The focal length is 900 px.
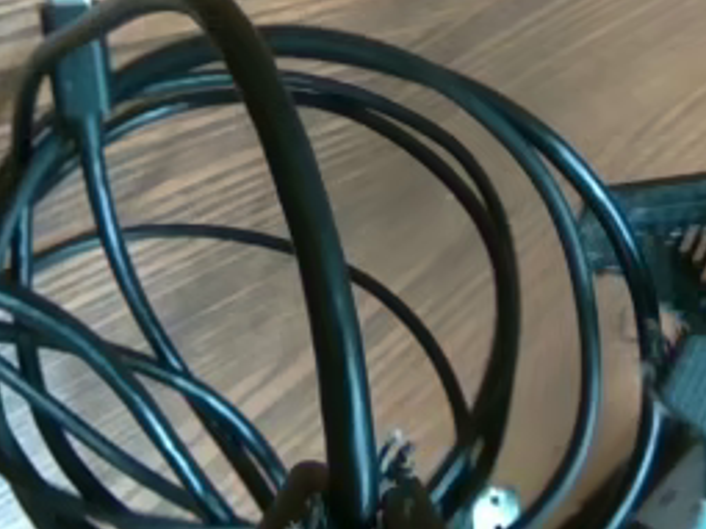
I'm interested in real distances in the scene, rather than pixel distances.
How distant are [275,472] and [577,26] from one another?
24.6 cm

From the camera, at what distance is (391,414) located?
1.210 ft

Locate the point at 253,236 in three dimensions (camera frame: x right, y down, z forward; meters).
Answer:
(-0.032, -0.009, 0.290)

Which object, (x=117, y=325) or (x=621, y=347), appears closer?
(x=117, y=325)

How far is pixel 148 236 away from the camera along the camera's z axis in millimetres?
262

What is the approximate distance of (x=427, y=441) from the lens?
1.283 ft

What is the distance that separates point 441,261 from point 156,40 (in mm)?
160

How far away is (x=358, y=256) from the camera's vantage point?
12.92 inches

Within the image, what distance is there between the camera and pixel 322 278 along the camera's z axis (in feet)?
0.29

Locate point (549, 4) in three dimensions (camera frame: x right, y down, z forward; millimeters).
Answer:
(82, -109, 368)

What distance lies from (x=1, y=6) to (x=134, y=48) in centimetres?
3.7

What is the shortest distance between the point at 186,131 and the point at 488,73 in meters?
0.14

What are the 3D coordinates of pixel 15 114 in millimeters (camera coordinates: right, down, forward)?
(-81, -36, 214)

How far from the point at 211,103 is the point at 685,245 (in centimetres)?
13.3

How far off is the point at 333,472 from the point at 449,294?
29.0 cm

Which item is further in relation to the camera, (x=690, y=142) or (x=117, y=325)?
(x=690, y=142)

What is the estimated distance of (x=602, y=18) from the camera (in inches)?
15.63

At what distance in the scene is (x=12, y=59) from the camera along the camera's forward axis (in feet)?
0.72

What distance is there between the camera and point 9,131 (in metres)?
0.23

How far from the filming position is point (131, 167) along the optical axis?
0.831ft
